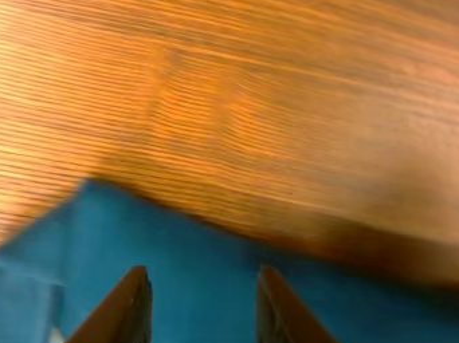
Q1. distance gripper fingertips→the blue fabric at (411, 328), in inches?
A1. around 7.1 inches

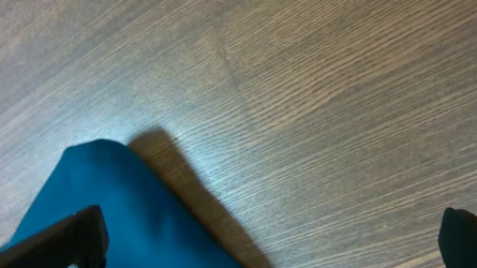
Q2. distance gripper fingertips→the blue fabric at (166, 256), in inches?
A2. around 8.0 inches

